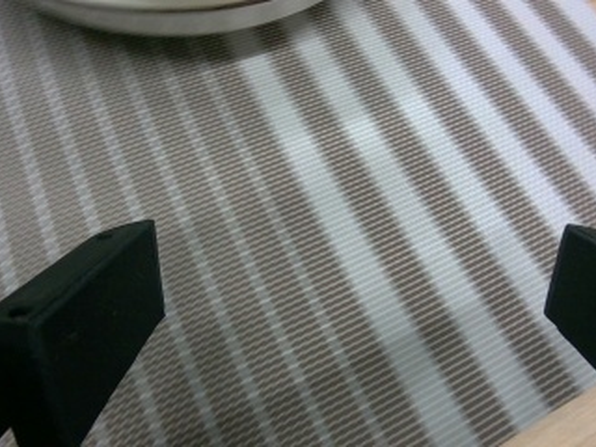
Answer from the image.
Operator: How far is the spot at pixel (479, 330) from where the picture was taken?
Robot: Around 11.5 centimeters.
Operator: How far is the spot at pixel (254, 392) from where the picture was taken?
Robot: Around 10.8 centimeters.
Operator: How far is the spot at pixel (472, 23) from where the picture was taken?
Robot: Around 16.1 centimeters.
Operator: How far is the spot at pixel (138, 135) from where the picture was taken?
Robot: Around 13.7 centimeters.
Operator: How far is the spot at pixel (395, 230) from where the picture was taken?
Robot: Around 12.6 centimeters.
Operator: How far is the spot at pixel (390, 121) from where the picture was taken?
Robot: Around 14.1 centimeters.
